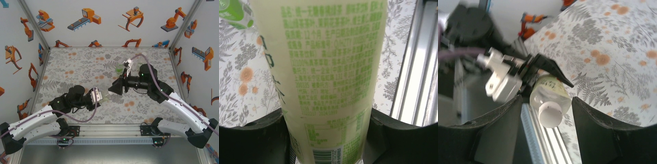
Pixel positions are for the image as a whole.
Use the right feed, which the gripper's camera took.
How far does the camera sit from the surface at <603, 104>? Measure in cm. 42.2 cm
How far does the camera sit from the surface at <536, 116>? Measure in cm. 52.5 cm
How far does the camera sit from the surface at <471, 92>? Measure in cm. 80.3 cm
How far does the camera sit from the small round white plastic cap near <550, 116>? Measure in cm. 16.2 cm
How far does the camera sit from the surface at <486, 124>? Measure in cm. 7.0 cm
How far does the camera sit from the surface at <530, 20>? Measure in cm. 73.1 cm
